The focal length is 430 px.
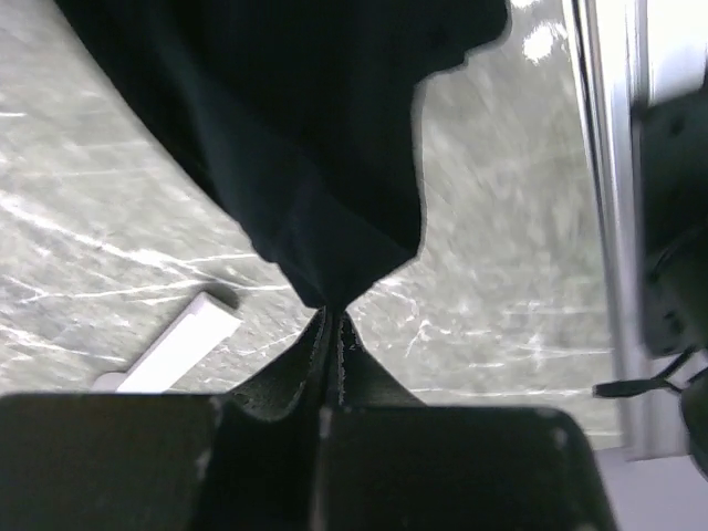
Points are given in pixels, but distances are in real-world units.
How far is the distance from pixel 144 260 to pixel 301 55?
0.569 ft

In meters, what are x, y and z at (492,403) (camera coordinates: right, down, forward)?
(0.125, 0.120, 0.384)

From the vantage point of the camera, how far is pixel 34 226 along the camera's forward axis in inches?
10.47

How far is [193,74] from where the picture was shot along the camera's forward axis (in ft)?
0.624

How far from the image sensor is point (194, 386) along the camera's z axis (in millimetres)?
385

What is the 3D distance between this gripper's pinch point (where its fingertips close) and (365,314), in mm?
162

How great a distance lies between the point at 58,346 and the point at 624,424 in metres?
0.509

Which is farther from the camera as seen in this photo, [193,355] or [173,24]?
[193,355]

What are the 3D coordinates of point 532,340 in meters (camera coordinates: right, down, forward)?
(0.135, 0.054, 0.322)

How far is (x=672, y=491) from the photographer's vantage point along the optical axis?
0.410 metres

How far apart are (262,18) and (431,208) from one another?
127 mm

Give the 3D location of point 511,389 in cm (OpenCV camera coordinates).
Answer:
(13.6, 10.4, 36.9)

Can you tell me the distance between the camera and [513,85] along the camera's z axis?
7.78 inches

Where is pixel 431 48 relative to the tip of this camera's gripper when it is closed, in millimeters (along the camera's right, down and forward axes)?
(40, -112, 36)

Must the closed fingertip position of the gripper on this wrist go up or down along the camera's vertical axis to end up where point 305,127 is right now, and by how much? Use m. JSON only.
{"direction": "up", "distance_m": 0.081}

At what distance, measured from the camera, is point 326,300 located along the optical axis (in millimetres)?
167

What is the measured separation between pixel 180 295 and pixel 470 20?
0.244m

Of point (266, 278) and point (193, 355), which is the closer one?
point (266, 278)

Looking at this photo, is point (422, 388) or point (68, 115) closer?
point (68, 115)

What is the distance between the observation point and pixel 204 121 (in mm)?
202

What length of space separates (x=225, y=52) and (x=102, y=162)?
0.101 m

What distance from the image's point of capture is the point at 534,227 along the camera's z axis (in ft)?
0.825

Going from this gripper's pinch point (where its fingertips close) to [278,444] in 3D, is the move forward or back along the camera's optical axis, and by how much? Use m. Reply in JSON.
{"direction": "back", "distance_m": 0.102}

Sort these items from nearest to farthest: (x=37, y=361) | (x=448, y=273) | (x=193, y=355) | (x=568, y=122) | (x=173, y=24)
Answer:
(x=173, y=24), (x=568, y=122), (x=448, y=273), (x=193, y=355), (x=37, y=361)

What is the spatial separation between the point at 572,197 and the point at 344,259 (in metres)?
0.143

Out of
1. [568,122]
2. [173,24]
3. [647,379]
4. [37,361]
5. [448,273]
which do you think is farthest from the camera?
[37,361]

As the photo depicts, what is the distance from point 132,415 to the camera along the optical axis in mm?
33
